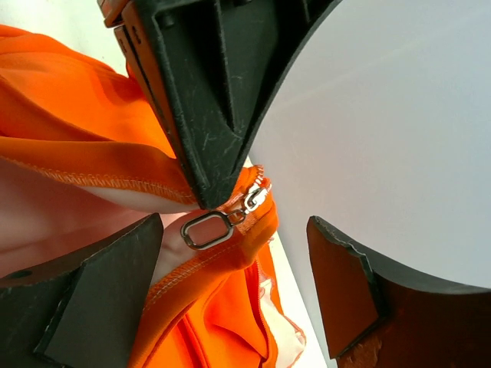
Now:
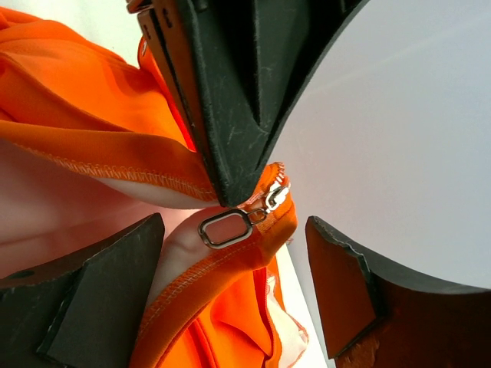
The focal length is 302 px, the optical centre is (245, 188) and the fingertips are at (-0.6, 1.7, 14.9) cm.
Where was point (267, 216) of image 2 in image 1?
[246, 217]
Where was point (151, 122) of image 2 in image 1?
[137, 130]
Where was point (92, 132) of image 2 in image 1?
[75, 143]
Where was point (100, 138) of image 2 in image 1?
[83, 148]
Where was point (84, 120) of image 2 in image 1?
[69, 132]
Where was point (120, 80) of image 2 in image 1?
[109, 90]
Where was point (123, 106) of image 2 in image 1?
[110, 116]
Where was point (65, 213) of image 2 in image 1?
[57, 222]
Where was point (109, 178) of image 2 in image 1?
[93, 186]
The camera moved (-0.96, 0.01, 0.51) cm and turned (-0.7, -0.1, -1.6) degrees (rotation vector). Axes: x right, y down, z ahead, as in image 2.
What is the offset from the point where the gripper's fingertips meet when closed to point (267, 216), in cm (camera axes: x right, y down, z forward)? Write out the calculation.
Match in image 1: (246, 217)
Lens distortion: small
Without the rotation = (246, 217) rotated by (0.7, 0.1, 1.6) degrees = (246, 213)
Shift in x = 246 - 267 = -21 px
Pixels from centre = 246 - 245 = 1 px
Depth = (focal length × move right - pixels from centre × move ahead) / shift = (302 × (-0.96) - 1 × 0.51) / (-21) = (-289.92 - 0.51) / (-21) = -290.43 / (-21) = 13.8 cm
Right of the camera = (x - centre x) × depth / focal length = (267 - 245) × 13.8 / 302 = 1.0 cm
Down from the camera = (y - centre y) × depth / focal length = (216 - 188) × 13.8 / 302 = 1.3 cm
From the fingertips = (right, down, depth) - fingertips = (1.0, 1.3, 13.8) - (-0.6, 1.7, 14.9) = (1.6, -0.4, -1.1) cm
Would closing now pinch that exact spot? maybe
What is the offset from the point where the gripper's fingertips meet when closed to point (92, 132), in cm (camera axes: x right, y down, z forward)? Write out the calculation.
Match in image 1: (75, 143)
Lens distortion: small
Without the rotation = (75, 143) rotated by (0.7, 0.1, 1.6) degrees = (77, 135)
Shift in x = 77 - 92 = -15 px
Pixels from centre = 77 - 245 = -168 px
Depth = (focal length × move right - pixels from centre × move ahead) / shift = (302 × (-0.96) - (-168) × 0.51) / (-15) = (-289.92 - (-85.68)) / (-15) = -204.24 / (-15) = 13.6 cm
Right of the camera = (x - centre x) × depth / focal length = (92 - 245) × 13.6 / 302 = -6.9 cm
Down from the camera = (y - centre y) × depth / focal length = (132 - 188) × 13.6 / 302 = -2.5 cm
From the fingertips = (right, down, depth) - fingertips = (-6.9, -2.5, 13.6) - (-0.6, 1.7, 14.9) = (-6.3, -4.2, -1.3) cm
Would closing now pinch that exact spot? no
